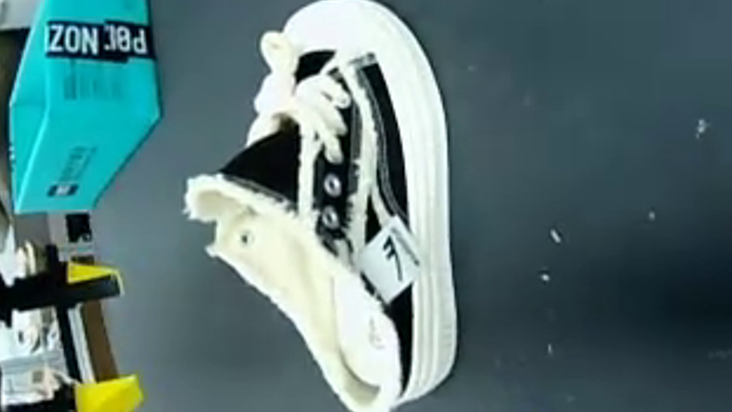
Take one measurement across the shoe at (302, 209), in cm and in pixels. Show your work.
Real size ≈ 14.4 cm
Edge pixels: (192, 216), (448, 202)
Size in pixels = √((448 - 192)² + (216 - 202)²) = 256 px
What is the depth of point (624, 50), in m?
0.195
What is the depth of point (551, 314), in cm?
24.0
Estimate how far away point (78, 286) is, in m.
0.301
